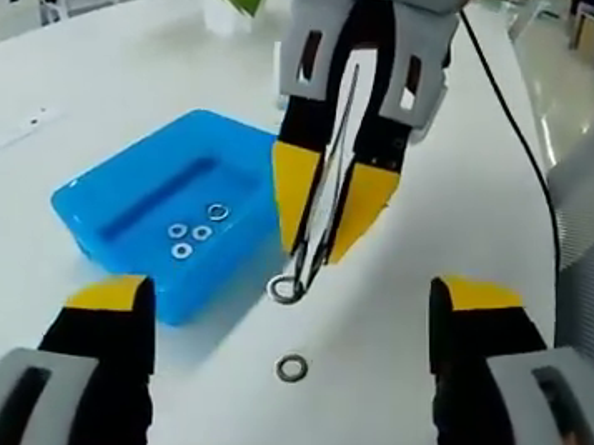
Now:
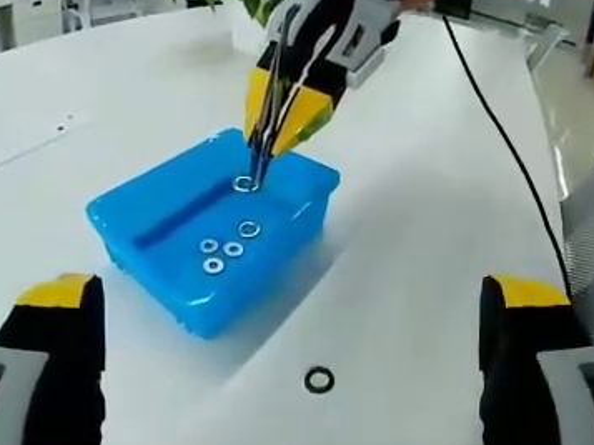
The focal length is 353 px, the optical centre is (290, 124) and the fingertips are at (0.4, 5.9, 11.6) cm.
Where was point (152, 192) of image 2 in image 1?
[118, 179]
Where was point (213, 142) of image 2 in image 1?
[181, 124]
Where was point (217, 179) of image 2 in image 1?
[185, 162]
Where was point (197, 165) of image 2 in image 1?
[165, 149]
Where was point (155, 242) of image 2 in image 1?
[122, 230]
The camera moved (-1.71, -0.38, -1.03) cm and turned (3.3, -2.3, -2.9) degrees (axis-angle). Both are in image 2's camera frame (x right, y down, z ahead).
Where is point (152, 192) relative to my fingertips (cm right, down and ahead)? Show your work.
Match in image 1: (118, 179)
Lens distortion: too large to triangulate
Depth ~ 26.6 cm
Right of the camera ~ -11.2 cm
Down from the camera ~ 5.5 cm
From the fingertips = (right, down, depth) - fingertips = (-11.2, 5.5, 26.6) - (0.4, 5.9, 11.6) = (-11.6, -0.4, 15.0) cm
If I closed now, would that point be between the fingertips? no
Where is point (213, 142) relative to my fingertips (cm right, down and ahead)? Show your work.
Match in image 1: (181, 124)
Lens distortion: too large to triangulate
Depth ~ 31.8 cm
Right of the camera ~ -7.1 cm
Down from the camera ~ 1.7 cm
From the fingertips = (right, down, depth) - fingertips = (-7.1, 1.7, 31.8) - (0.4, 5.9, 11.6) = (-7.5, -4.2, 20.2) cm
If I closed now, would that point be between the fingertips? no
